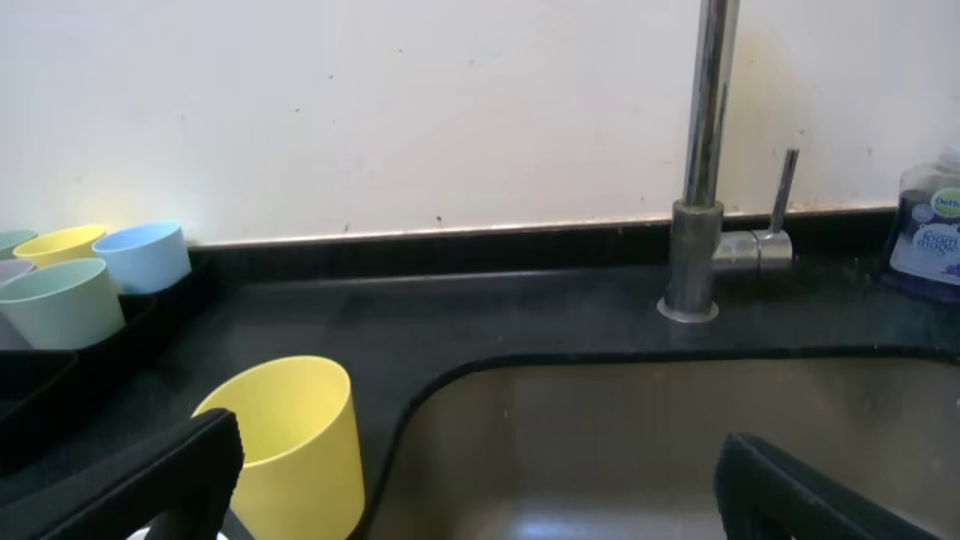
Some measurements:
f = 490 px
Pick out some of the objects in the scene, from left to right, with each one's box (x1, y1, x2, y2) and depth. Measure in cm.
1. light green cup: [0, 258, 124, 350]; 38.1 cm
2. black tray: [0, 264, 216, 474]; 33.8 cm
3. yellow cup: [14, 225, 106, 268]; 50.0 cm
4. light blue cup: [93, 220, 190, 294]; 46.0 cm
5. yellow cup: [194, 356, 364, 540]; 21.5 cm
6. metal sink: [369, 358, 960, 540]; 34.5 cm
7. metal faucet: [657, 0, 798, 322]; 37.1 cm
8. soap bottle: [880, 142, 960, 303]; 39.2 cm

